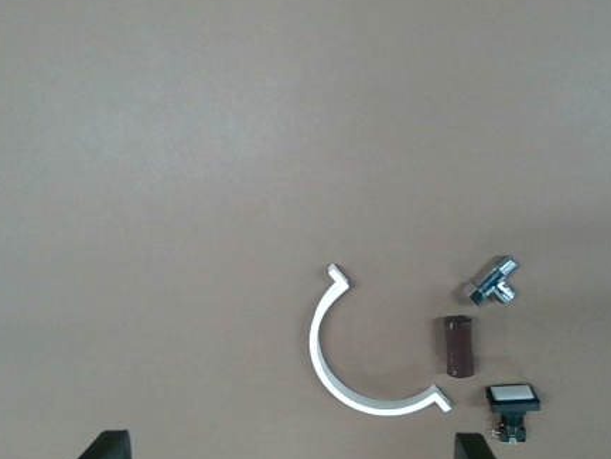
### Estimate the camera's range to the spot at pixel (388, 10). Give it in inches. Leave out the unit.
22.0

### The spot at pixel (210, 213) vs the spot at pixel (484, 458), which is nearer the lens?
spot at pixel (484, 458)

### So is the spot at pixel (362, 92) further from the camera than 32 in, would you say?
no

